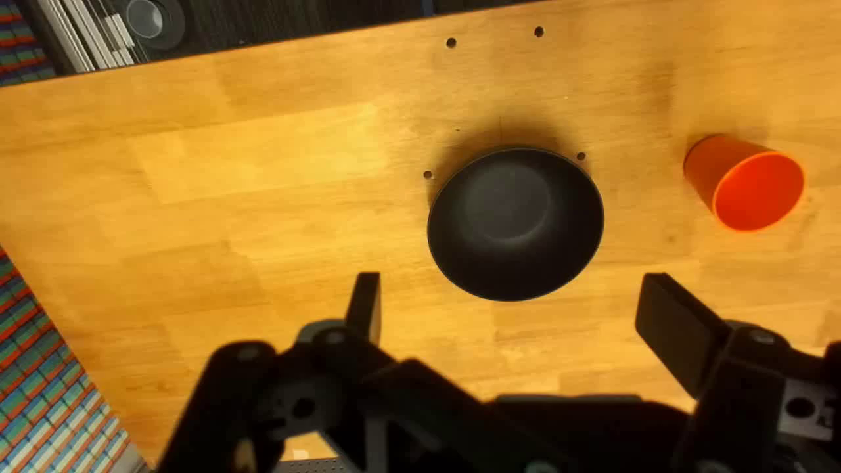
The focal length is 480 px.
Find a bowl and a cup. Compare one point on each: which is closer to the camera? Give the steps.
Bowl: at (516, 224), depth ≈ 54.1 cm
Cup: at (743, 184), depth ≈ 48.6 cm
Compare the depths: 48.6 < 54.1
Closer to the camera: cup
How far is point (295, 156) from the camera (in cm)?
51.1
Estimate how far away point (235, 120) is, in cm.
49.3
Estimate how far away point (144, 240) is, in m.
0.568
